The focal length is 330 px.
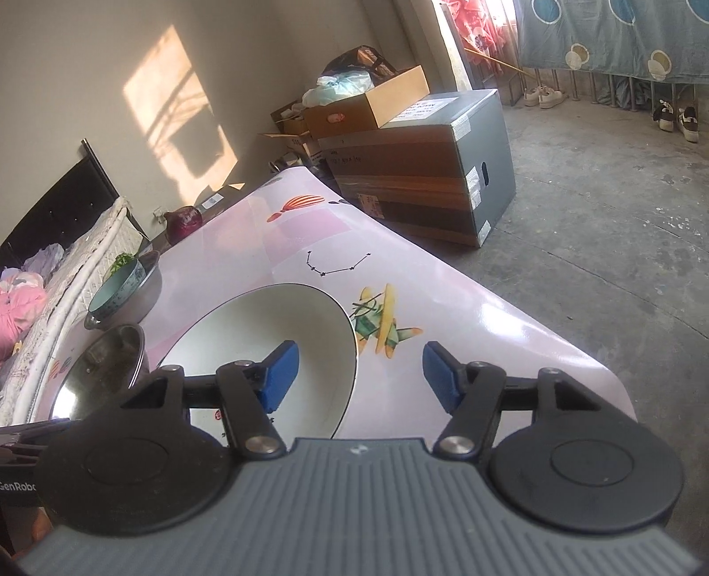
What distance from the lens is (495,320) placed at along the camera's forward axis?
8.05 inches

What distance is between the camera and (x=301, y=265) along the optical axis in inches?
13.17

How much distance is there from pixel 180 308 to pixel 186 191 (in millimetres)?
1766

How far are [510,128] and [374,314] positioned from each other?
1.848 meters

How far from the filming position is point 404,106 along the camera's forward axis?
3.276 ft

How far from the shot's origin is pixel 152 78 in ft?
4.660

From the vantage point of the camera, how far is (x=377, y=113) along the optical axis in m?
0.904

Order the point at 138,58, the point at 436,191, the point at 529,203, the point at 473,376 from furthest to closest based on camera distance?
1. the point at 138,58
2. the point at 529,203
3. the point at 436,191
4. the point at 473,376

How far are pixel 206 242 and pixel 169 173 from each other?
1.617m

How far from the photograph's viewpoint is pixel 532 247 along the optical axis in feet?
2.982

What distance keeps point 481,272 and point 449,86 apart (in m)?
0.836

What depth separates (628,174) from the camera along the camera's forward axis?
97.0cm

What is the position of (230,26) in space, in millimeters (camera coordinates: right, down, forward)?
(-775, -1456, 1469)

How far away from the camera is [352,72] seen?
3.128 feet

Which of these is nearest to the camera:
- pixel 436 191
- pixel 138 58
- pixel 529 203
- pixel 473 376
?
pixel 473 376

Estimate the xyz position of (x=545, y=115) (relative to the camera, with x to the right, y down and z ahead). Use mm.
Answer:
(1161, -961, 1660)

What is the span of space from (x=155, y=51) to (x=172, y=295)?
6.163ft

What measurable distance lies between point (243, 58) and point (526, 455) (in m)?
2.155

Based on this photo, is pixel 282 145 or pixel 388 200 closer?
pixel 388 200

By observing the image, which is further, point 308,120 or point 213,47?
point 213,47

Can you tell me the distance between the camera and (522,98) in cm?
194.3

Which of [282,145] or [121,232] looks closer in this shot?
[121,232]

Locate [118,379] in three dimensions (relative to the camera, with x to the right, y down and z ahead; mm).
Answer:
(-280, 128, 292)
